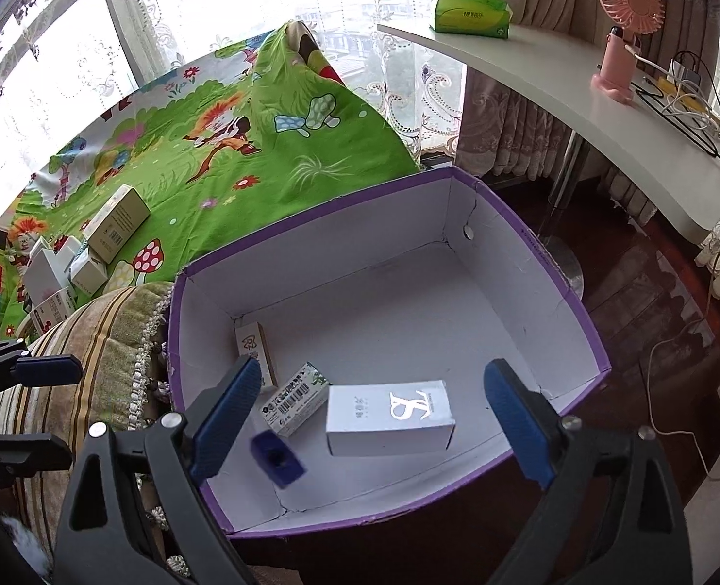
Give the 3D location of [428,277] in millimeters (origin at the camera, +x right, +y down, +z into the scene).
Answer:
(79, -17, 341)

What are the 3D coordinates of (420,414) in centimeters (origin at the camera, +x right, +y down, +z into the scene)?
(2.0, 4.2, 9.5)

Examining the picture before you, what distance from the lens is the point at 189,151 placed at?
1.364 ft

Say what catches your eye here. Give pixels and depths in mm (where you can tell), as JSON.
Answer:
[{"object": "purple cardboard box", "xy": [549, 269], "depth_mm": 206}, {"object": "green tissue pack", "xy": [471, 14]}, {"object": "small dark blue box", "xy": [278, 459], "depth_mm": 257}, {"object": "white carton", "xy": [391, 419], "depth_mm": 95}, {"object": "pink fan", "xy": [621, 45]}, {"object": "green mushroom-print cloth", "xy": [272, 166], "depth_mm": 328}]

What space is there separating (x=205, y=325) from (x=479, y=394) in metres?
0.282

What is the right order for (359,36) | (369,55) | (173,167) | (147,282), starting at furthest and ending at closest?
(369,55)
(359,36)
(173,167)
(147,282)

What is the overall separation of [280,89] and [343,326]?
377mm

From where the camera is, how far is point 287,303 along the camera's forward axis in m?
0.347

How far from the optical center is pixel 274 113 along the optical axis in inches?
13.74

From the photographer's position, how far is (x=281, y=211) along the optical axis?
0.915ft

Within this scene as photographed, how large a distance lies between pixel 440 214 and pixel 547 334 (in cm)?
17.7

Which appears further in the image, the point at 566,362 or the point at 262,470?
the point at 262,470

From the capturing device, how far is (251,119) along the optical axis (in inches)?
16.20

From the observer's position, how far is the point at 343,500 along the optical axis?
0.757 ft

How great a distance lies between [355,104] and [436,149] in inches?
30.70

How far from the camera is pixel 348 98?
31.0 centimetres

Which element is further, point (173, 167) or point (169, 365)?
point (173, 167)

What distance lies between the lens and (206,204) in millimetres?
309
